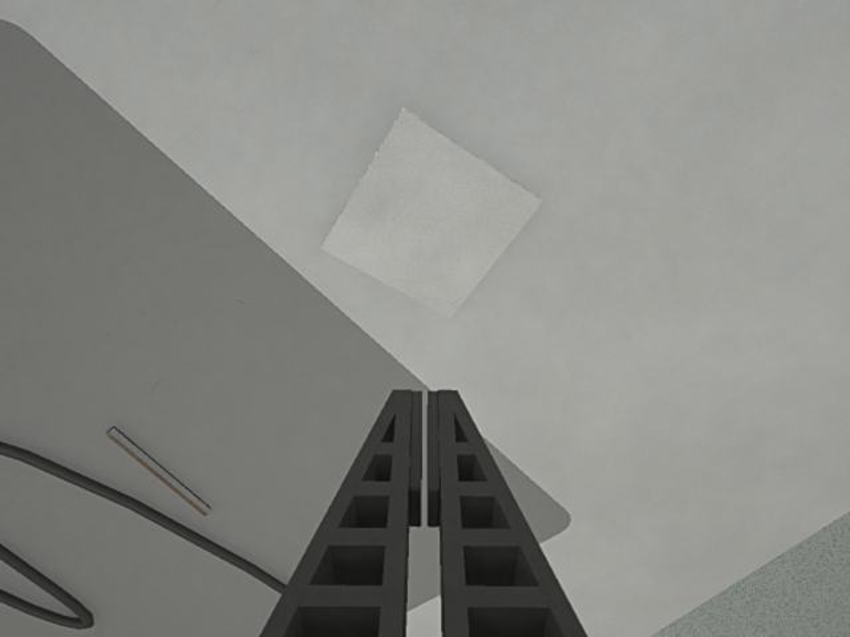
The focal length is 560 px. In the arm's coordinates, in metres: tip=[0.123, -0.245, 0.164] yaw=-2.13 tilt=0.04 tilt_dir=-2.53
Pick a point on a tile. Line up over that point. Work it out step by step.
Tile: pixel (429, 216)
Spot straight below the gripper: (416, 234)
Gap right in the image ≈ 0.005 m
Gap up in the image ≈ 0.007 m
Image right, in the arm's axes = (cos(yaw), sin(yaw)) = (cos(-2.13), sin(-2.13)) = (-0.531, -0.848)
Image up, in the arm's axes = (-sin(yaw), cos(yaw)) = (0.848, -0.531)
Move = gap right × image right + gap up × image up = 0.005 × (-0.531, -0.848) + 0.007 × (0.848, -0.531) = (0.003, -0.008) m
Goal = tip + move = (0.123, -0.245) + (0.003, -0.008) = (0.126, -0.253) m
Length of the move = √(0.003² + (-0.008)²) = 0.009 m
Already lined up (within 0.02 m)? 0.009 < 0.02, so yes
